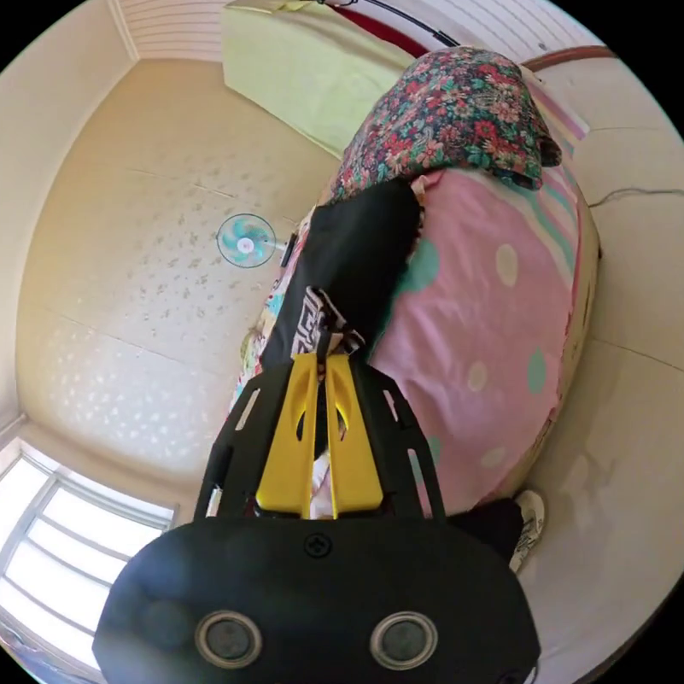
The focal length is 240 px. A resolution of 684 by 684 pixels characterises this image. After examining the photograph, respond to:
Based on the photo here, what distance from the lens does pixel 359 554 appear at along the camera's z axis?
0.128ft

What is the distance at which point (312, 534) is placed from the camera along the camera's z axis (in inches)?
1.67

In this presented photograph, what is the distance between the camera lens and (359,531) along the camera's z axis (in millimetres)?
44

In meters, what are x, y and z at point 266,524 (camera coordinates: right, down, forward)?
(-0.017, 0.041, 0.043)

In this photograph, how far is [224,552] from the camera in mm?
35

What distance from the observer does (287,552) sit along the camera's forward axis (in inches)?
1.49

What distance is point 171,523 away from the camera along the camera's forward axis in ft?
4.244

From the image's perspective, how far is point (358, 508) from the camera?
0.186 feet

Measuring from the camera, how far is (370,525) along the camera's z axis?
0.045 m

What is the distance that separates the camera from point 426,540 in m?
0.042
